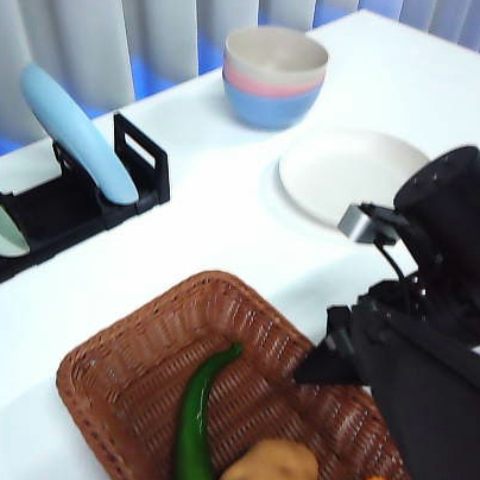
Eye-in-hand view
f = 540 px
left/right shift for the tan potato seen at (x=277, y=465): right 2.9 in
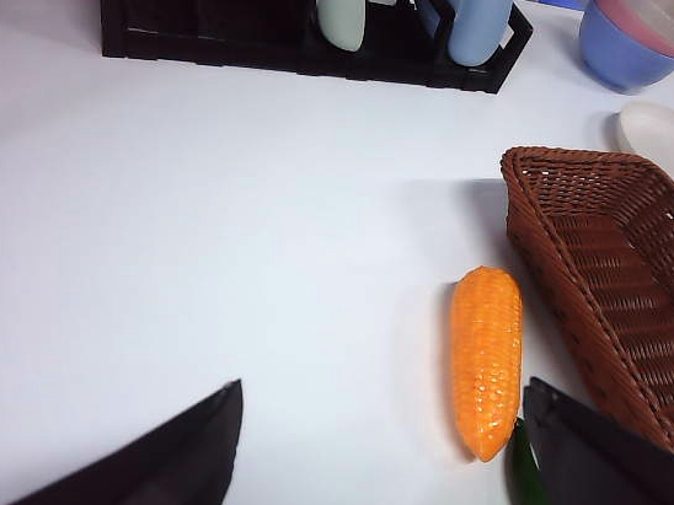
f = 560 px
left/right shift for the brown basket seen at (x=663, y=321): right 9.2 in
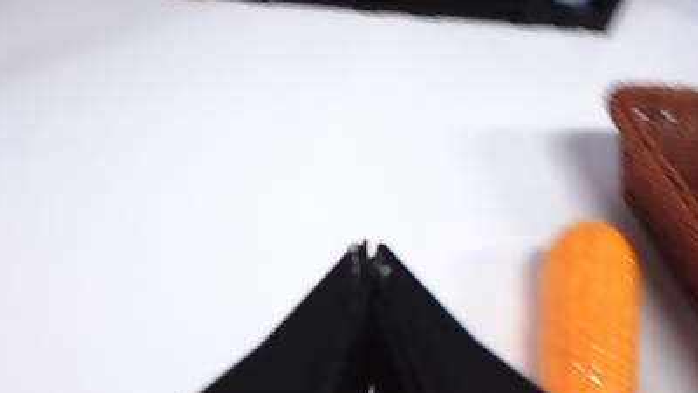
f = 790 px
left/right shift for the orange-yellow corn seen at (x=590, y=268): right 4.4 in
